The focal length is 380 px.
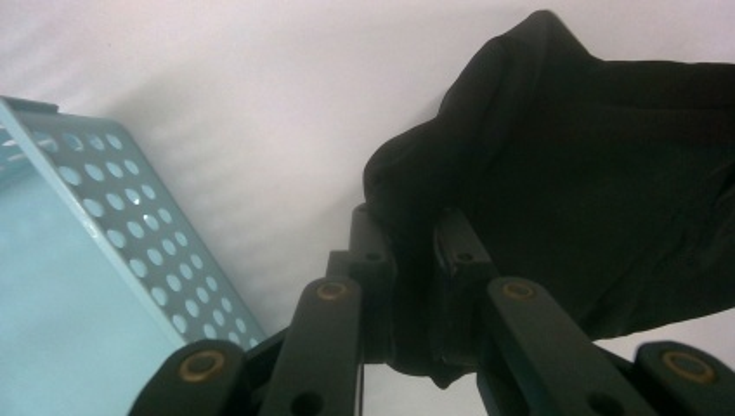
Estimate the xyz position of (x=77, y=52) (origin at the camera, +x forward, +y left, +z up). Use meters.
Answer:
(0.201, 0.157, 0.084)

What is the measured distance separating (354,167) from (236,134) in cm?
7.1

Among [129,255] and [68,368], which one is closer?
[129,255]

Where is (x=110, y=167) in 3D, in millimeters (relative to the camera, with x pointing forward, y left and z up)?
(175, 121, 19)

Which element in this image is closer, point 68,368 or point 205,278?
point 205,278

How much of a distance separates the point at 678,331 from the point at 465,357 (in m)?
0.285

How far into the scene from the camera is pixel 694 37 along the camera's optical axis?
22.8cm

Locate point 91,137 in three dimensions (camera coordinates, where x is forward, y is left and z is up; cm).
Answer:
(17.3, 12.8, 3.3)

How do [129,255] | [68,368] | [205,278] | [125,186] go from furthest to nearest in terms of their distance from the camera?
[68,368]
[205,278]
[125,186]
[129,255]

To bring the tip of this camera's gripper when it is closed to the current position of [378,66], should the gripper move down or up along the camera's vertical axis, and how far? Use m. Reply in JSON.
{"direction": "up", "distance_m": 0.089}

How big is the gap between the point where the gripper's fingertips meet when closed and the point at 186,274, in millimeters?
125

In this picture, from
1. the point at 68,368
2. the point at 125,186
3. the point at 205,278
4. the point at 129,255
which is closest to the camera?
the point at 129,255

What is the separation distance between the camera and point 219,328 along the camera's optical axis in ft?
0.615

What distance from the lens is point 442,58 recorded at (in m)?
0.218

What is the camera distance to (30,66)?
0.201m

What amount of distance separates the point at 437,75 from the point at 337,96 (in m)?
0.060

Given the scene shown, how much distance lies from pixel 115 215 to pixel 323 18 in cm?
14.5

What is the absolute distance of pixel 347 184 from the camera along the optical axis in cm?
22.9

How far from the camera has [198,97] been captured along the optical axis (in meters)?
0.211

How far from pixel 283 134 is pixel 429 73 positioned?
0.092m

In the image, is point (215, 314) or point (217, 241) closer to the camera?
point (215, 314)

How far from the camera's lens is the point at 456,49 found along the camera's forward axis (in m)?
0.218

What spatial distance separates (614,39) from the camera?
0.224 m

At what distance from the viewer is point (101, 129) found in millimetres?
185

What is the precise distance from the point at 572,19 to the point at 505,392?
23.2 cm

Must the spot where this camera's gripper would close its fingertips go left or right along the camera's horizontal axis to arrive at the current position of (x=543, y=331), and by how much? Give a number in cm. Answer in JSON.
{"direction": "right", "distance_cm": 1.8}

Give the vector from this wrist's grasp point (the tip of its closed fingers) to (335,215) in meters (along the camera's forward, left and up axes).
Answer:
(0.119, 0.029, 0.003)
